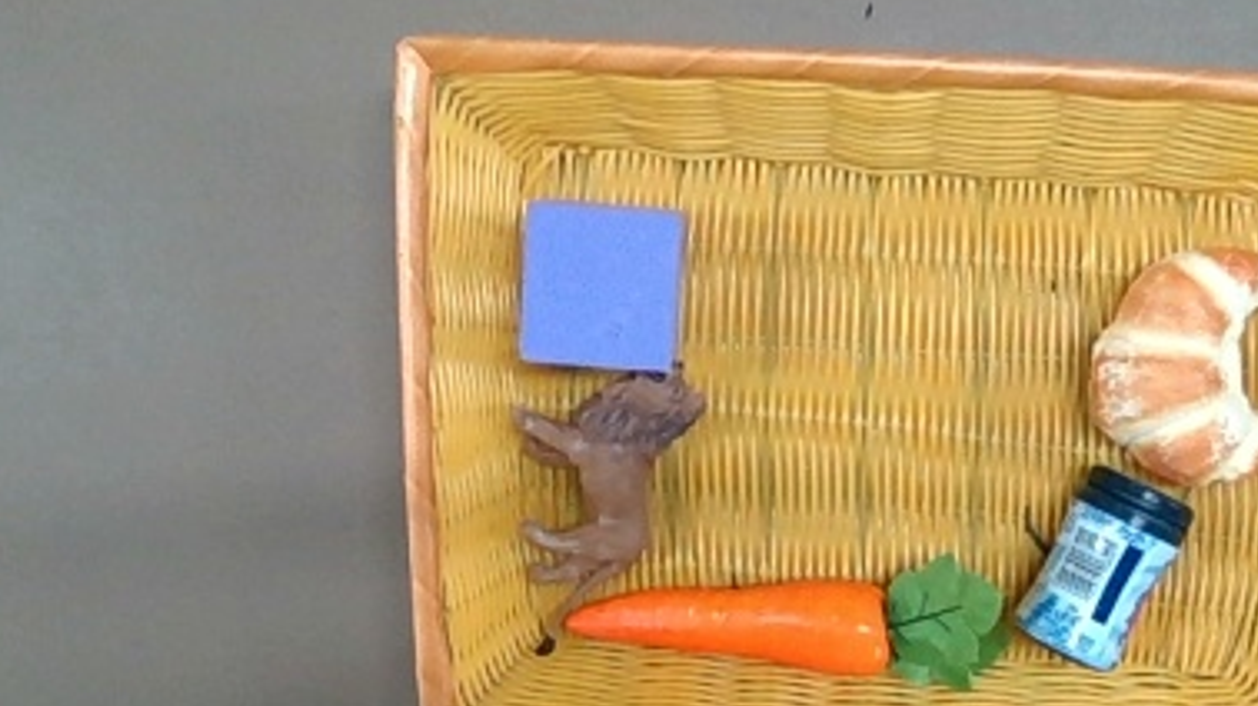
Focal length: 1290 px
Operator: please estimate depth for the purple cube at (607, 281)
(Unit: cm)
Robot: 49.3 cm.
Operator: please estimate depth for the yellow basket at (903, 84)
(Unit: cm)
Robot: 48.0 cm.
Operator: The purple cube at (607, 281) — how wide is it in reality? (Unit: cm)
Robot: 6.1 cm.
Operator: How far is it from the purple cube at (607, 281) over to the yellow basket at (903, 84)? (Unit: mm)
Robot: 133 mm.
